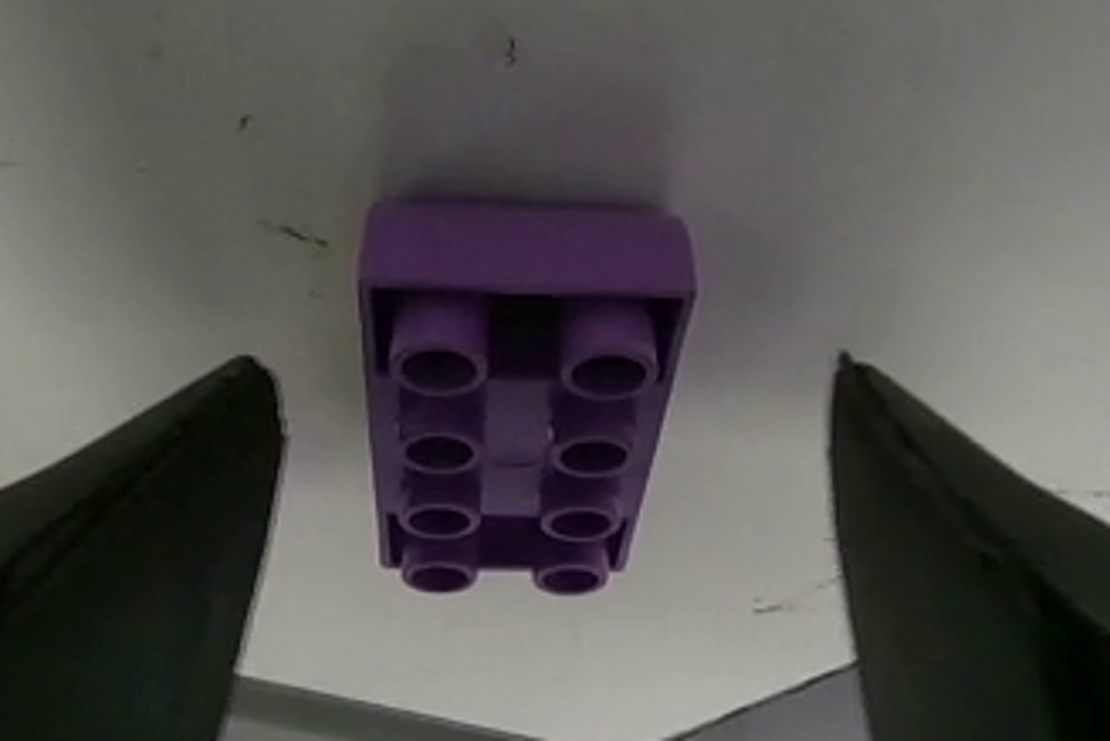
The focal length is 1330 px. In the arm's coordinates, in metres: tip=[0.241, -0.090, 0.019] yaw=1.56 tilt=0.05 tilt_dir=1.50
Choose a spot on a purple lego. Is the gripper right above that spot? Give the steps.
Purple lego: at (526, 329)
Going straight down, the gripper lands at: (550, 380)
Offset right in the image ≈ -0.001 m
Offset up in the image ≈ 0.019 m
Image right, in the arm's axes = (cos(yaw), sin(yaw)) = (cos(1.56), sin(1.56)) = (0.011, 1.000)
Image up, in the arm's axes = (-sin(yaw), cos(yaw)) = (-1.000, 0.011)
Move = offset right × image right + offset up × image up = -0.001 × (0.011, 1.000) + 0.019 × (-1.000, 0.011) = (-0.019, -0.001) m
New position = tip + move = (0.241, -0.090) + (-0.019, -0.001) = (0.222, -0.091) m
Length of the move = √((-0.019)² + (-0.001)²) = 0.019 m
Lined up (within 0.02 m)? 0.019 < 0.02, so yes
